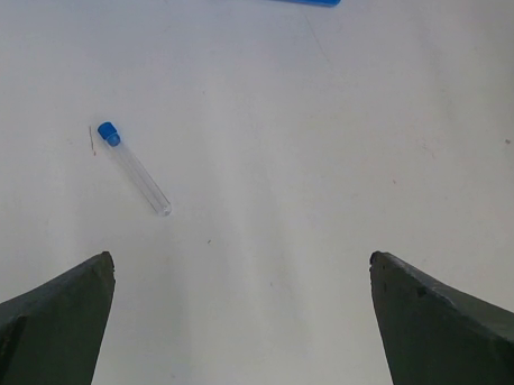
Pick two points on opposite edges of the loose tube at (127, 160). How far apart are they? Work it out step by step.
True span ≈ 8.8 cm
Endpoints: (100, 124), (166, 214)
Span in the image = √((166 − 100)² + (214 − 124)²) = 112 px
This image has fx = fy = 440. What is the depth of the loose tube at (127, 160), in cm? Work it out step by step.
Depth = focal length × true span / span in the image = 440 × 8.8 / 112 = 34.6 cm
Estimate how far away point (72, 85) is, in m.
0.35
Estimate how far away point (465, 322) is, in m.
0.09
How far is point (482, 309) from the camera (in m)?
0.10
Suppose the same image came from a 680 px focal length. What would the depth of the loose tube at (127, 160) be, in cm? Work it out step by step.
Depth = focal length × true span / span in the image = 680 × 8.8 / 112 = 53.4 cm
